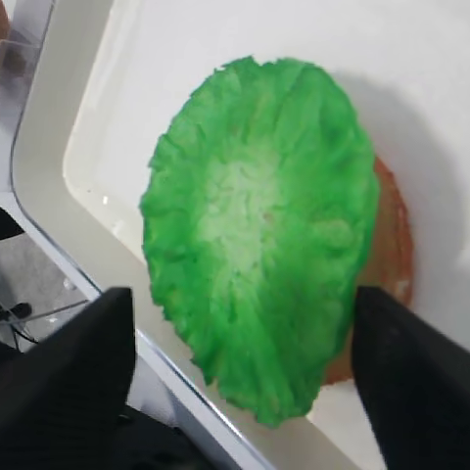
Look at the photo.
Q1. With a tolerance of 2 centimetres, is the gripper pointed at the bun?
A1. No

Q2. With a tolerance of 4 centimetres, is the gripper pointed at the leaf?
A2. Yes

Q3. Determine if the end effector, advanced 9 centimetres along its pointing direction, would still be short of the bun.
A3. No

